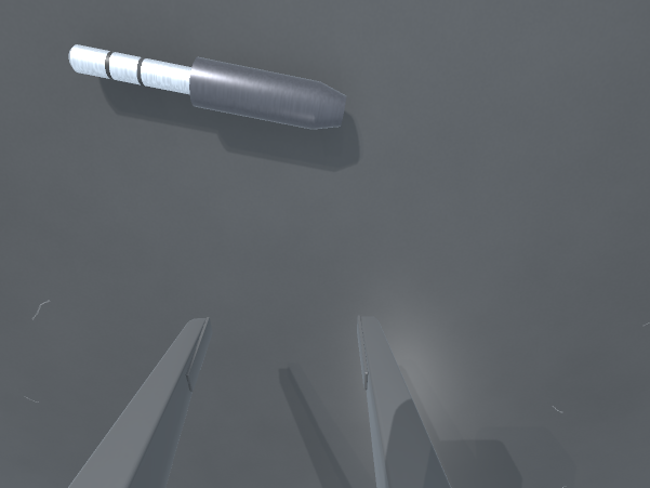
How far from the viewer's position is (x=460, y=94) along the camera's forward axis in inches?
4.15

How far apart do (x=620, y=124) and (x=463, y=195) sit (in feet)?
0.14

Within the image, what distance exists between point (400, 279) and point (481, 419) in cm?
8.0

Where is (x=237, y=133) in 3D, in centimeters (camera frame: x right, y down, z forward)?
(-2.4, -3.1, 11.2)

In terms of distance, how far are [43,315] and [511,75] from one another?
0.562ft

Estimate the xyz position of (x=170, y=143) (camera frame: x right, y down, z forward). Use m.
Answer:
(-0.044, -0.029, 0.114)

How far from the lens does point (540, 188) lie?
11.7 cm

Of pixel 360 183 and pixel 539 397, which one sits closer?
pixel 360 183

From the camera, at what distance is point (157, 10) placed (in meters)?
0.10

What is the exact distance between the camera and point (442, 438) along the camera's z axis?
0.571 feet

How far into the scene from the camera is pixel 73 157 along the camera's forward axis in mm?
116

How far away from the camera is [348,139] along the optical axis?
11.2 centimetres

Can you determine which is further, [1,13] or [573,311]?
[573,311]

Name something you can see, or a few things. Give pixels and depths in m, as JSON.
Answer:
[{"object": "plug", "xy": [223, 87], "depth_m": 0.095}]

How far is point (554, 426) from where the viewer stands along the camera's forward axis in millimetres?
168

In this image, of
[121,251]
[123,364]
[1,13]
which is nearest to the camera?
[1,13]

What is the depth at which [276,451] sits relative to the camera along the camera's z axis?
18.2cm

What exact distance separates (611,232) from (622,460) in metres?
0.12
